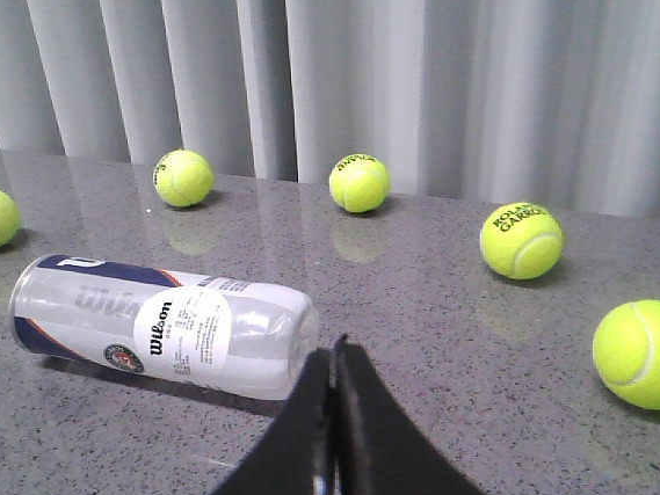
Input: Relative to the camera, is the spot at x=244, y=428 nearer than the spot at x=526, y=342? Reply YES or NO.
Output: YES.
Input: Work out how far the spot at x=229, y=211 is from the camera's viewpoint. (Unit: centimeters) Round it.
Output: Roughly 67 cm from the viewpoint.
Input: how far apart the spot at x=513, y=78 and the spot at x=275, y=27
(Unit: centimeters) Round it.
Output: Straight line: 29 cm.
